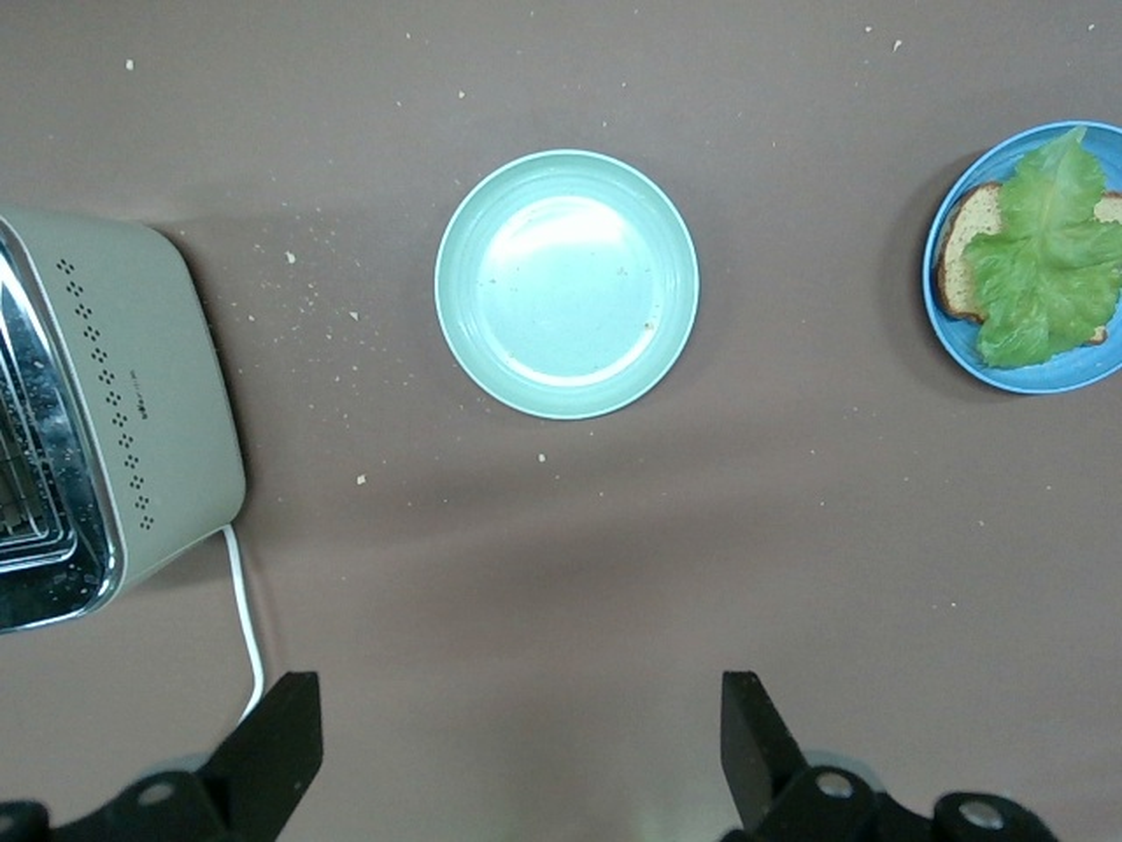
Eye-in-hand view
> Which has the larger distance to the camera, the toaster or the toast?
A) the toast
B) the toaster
A
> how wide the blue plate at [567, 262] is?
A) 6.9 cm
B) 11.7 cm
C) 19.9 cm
C
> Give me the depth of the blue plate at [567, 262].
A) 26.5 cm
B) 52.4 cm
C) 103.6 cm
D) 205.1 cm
B
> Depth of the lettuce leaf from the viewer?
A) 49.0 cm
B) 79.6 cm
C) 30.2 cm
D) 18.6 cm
A
